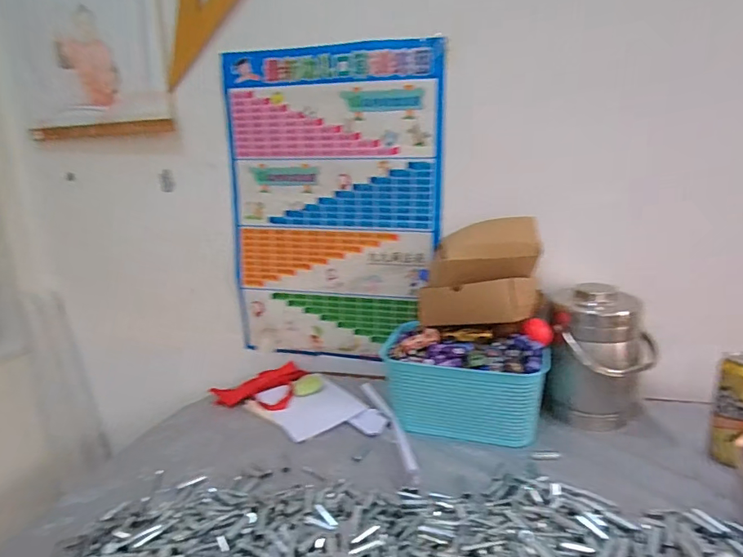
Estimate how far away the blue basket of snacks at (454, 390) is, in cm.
82.7
